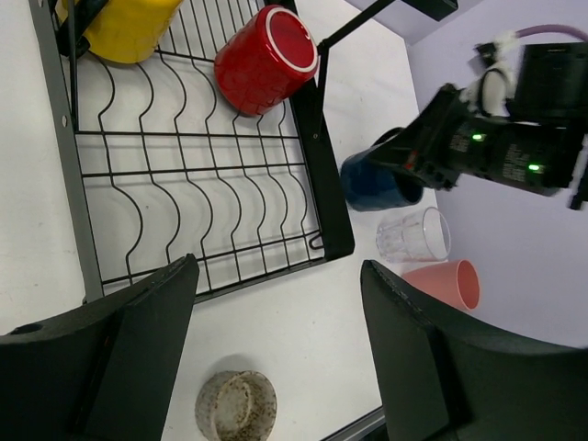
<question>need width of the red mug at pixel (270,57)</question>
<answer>11.5 cm</answer>
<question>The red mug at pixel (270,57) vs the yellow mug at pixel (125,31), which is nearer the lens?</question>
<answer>the yellow mug</answer>
